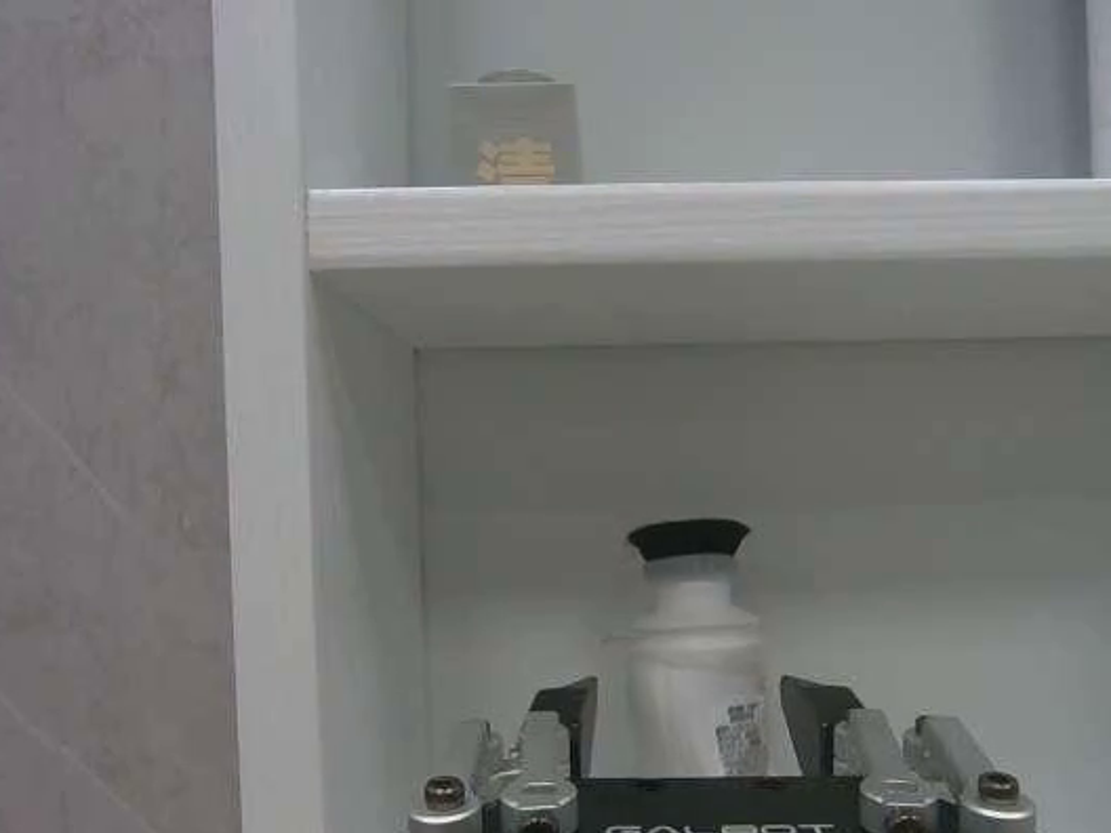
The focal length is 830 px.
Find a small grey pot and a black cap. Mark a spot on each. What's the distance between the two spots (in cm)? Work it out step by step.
Small grey pot: pixel (516, 129), depth ~ 20.8 cm
Black cap: pixel (689, 539), depth ~ 21.7 cm
Offset in the image plane ~ 11.3 cm
Depth offset = 21.7 - 20.8 = 0.9 cm
Distance = sqrt(offset in the image plane**2 + depth offset**2) = sqrt(11.3**2 + 0.9**2) = 11.3 cm
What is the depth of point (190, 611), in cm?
27.7
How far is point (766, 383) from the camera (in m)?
0.264
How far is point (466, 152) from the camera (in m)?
0.207
